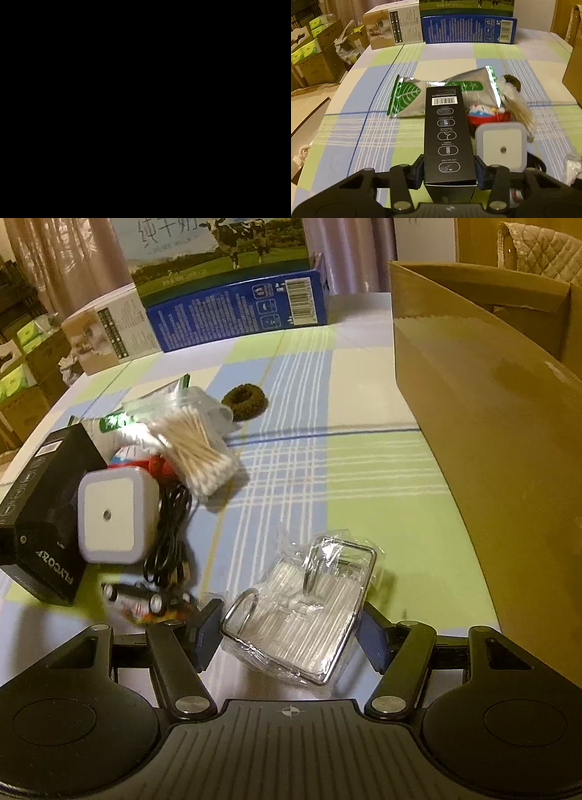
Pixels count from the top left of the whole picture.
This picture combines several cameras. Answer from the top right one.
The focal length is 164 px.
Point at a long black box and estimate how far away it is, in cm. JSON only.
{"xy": [445, 133], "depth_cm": 14.8}
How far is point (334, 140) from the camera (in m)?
0.248
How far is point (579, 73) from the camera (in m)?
0.261
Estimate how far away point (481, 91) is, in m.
0.258
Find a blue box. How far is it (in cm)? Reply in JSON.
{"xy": [467, 29], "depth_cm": 43.0}
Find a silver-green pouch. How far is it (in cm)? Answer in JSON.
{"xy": [411, 98], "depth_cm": 26.8}
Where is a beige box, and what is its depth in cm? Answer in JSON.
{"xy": [393, 28], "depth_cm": 42.5}
